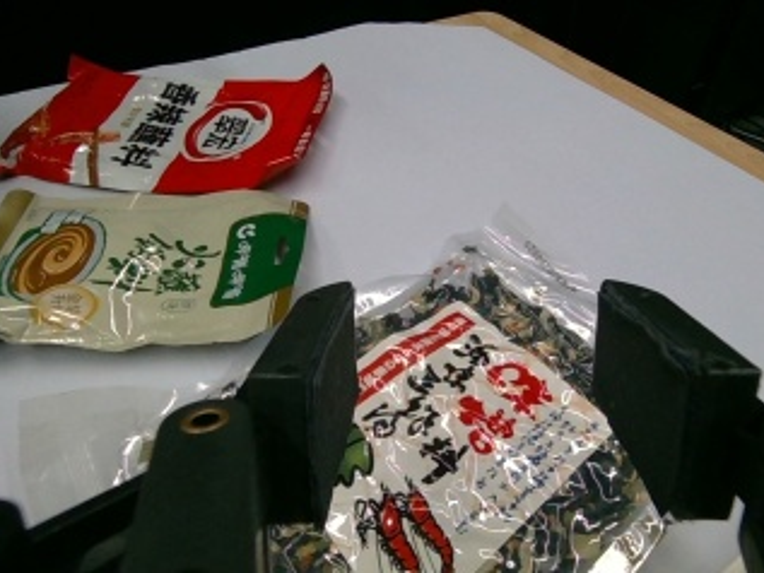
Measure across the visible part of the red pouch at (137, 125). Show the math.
Actual span ≈ 19.9 cm
Endpoints: (24, 121), (311, 132)
Span in the image = √((311 − 24)² + (132 − 121)²) = 287 px
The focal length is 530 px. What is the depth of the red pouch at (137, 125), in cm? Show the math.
Depth = focal length × actual span / span in the image = 530 × 19.9 / 287 = 36.7 cm
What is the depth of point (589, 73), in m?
0.520
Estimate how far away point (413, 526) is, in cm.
19.5
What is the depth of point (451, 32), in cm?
56.0
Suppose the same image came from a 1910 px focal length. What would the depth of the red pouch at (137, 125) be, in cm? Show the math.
Depth = focal length × actual span / span in the image = 1910 × 19.9 / 287 = 132.4 cm
